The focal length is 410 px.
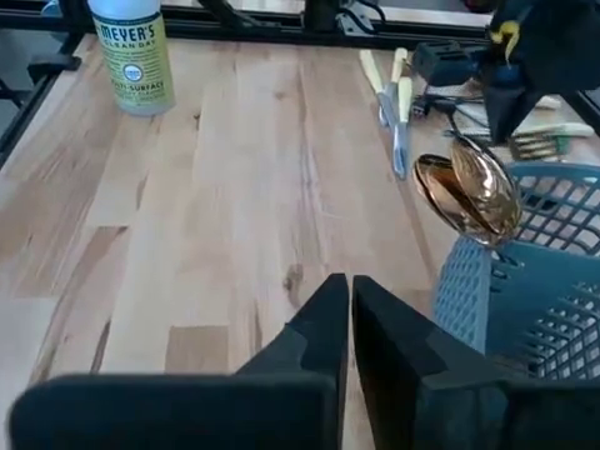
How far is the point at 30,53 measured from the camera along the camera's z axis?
577 mm

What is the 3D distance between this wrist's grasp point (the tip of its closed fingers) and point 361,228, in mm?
289

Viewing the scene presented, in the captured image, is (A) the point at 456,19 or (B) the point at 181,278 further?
(A) the point at 456,19

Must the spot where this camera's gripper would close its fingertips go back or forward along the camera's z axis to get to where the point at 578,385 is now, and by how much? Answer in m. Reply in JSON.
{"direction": "back", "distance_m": 0.075}

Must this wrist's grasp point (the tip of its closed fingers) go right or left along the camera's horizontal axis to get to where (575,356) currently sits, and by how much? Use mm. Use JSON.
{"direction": "right", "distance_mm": 169}

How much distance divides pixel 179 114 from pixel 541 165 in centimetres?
39.3

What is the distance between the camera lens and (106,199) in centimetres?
39.3

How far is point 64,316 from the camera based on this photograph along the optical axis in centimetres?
31.1

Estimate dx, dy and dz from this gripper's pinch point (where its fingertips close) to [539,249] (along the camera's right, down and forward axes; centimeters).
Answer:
(12.8, -0.3, 12.7)

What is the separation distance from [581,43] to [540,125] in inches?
11.30

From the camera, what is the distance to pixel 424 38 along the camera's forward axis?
2.202 feet

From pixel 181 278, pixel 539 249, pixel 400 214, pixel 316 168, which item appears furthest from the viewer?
pixel 316 168

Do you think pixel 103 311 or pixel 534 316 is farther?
pixel 103 311

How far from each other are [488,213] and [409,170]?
0.26 metres

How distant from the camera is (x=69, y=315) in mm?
312

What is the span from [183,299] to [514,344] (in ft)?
0.84

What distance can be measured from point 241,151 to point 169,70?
5.22 inches

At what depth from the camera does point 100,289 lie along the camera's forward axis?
0.33 metres

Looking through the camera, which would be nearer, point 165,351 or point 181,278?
point 165,351

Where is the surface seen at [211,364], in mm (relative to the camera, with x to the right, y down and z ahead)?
(-63, 100, 294)

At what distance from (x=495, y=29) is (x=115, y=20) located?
355mm

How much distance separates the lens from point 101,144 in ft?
1.46

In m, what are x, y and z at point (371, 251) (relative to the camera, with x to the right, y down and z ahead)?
(0.067, 0.025, 0.374)

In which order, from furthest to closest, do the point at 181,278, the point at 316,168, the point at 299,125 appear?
the point at 299,125
the point at 316,168
the point at 181,278

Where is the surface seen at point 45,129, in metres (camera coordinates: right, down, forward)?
(-0.282, -0.106, 0.455)

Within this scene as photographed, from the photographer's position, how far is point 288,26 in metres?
0.64

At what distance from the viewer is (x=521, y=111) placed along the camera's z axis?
356 millimetres
